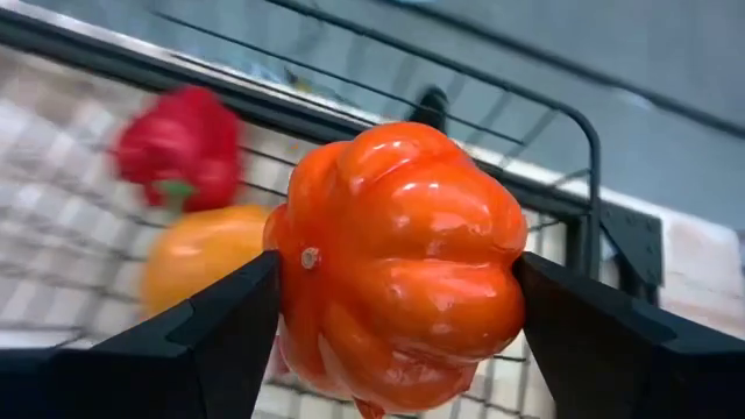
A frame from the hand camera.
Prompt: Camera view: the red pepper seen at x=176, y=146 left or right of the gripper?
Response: For alignment with the red pepper seen at x=176, y=146, the direction of travel is left.

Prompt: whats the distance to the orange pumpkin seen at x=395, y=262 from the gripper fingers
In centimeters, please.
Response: The gap between the jaw tips and the orange pumpkin seen at x=395, y=262 is about 2.7 centimeters.

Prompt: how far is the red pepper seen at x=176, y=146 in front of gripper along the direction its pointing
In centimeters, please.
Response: To be level with the red pepper seen at x=176, y=146, the gripper must still advance 10.9 centimeters.

